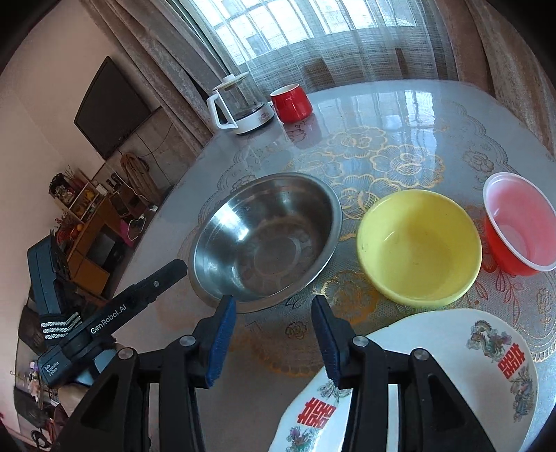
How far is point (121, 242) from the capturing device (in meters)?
2.385

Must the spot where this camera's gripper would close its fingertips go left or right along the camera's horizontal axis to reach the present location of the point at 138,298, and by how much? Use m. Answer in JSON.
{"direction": "left", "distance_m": 0.103}

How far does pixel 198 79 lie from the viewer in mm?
732

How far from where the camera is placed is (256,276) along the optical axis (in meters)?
0.243

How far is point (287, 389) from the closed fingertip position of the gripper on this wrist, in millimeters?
101

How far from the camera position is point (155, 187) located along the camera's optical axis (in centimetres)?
163.8

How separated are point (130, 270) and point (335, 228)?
0.457 meters

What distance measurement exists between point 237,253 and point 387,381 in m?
0.232

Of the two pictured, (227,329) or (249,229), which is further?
(249,229)

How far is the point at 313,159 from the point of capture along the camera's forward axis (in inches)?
13.54

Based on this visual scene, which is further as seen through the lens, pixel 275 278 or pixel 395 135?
pixel 395 135

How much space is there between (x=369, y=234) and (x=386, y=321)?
8.0 centimetres

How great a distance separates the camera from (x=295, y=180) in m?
0.240

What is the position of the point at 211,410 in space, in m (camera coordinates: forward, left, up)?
(0.169, 0.066, -0.178)

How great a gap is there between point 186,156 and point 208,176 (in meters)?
1.123

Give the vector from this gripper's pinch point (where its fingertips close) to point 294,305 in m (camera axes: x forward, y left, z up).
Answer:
(0.079, -0.021, -0.027)

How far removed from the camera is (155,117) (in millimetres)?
1122

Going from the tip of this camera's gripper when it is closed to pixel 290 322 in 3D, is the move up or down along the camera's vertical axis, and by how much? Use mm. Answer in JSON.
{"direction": "down", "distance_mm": 41}

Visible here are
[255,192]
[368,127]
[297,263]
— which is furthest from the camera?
[368,127]

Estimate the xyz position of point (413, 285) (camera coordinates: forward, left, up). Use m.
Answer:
(0.160, -0.126, -0.039)

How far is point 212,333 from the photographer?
3.27 inches

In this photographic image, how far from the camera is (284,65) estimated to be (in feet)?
2.329

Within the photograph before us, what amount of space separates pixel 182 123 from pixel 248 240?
1.137 metres

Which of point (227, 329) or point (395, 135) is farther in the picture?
point (395, 135)

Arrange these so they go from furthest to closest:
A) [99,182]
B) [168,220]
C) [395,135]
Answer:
1. [99,182]
2. [168,220]
3. [395,135]

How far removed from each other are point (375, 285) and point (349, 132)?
32.7 centimetres

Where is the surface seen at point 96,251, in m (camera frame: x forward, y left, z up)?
(2.137, 2.375, -0.122)
